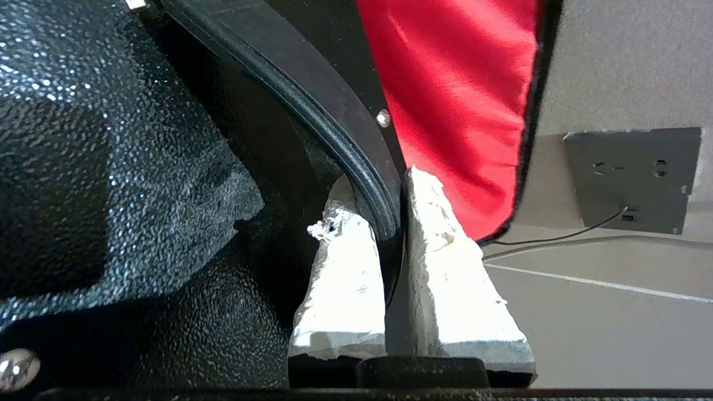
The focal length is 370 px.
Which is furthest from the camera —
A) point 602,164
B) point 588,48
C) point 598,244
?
point 598,244

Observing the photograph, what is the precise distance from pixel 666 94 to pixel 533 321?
0.48 metres

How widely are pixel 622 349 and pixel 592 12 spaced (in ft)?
1.78

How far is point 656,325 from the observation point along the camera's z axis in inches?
21.60

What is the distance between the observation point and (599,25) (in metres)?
0.23

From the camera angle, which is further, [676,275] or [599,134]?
[676,275]

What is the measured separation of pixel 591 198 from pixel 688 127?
0.11m

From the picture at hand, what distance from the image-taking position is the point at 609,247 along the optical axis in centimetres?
47.8

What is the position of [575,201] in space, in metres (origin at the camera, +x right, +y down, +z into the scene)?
(0.231, 0.001, 0.390)

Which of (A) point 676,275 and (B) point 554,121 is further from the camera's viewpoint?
(A) point 676,275

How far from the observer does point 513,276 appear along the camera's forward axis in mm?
679

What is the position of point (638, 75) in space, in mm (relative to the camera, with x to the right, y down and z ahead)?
(191, -85, 250)

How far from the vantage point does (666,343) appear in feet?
1.75

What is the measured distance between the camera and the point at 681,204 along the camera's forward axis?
34.4 centimetres

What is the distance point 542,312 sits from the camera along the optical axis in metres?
0.63

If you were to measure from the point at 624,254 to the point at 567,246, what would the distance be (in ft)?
0.22

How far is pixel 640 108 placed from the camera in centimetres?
27.3
